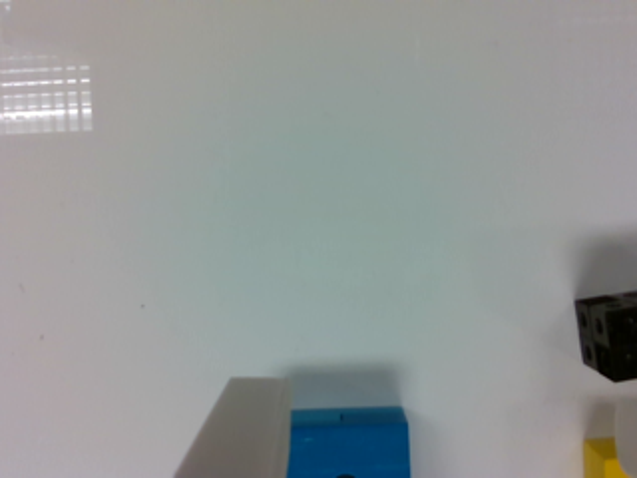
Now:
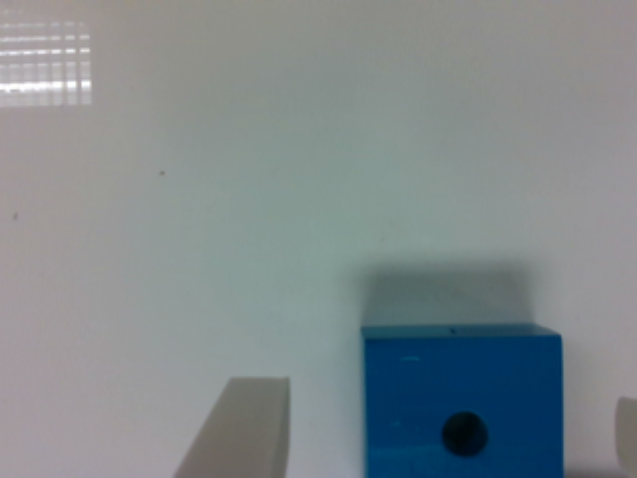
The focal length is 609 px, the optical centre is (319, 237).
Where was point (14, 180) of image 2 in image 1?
[52, 305]
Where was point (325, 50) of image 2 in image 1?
[265, 210]
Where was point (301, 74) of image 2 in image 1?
[249, 226]
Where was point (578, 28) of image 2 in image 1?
[438, 192]
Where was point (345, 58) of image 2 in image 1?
[279, 215]
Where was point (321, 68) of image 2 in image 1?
[262, 222]
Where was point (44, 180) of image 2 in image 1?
[72, 304]
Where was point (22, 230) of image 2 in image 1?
[58, 339]
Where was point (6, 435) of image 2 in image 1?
out of view
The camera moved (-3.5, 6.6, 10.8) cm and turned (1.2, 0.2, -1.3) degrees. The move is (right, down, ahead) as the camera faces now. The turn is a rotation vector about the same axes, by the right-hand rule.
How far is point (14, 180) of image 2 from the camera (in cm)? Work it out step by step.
In image 1: (52, 305)
Lens distortion: small
Corrected for the turn = (52, 305) rotated by (-1.2, -0.2, 1.3) degrees = (47, 312)
Shift in y = 312 - 180 = 132 px
Pixels from centre = 312 - 237 = 75 px
Depth = (focal length · move down - pixels from centre · move ahead) / shift = (609 · 6.6 - 75 · 10.8) / 132 = (4019.4 - 810) / 132 = 3209.4 / 132 = 24.3 cm
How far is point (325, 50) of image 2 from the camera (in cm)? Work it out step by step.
In image 1: (265, 210)
Lens distortion: small
Corrected for the turn = (265, 210) rotated by (-1.2, -0.2, 1.3) degrees = (263, 222)
Shift in y = 222 - 50 = 172 px
Pixels from centre = 222 - 237 = -15 px
Depth = (focal length · move down - pixels from centre · move ahead) / shift = (609 · 6.6 - (-15) · 10.8) / 172 = (4019.4 - (-162)) / 172 = 4181.4 / 172 = 24.3 cm
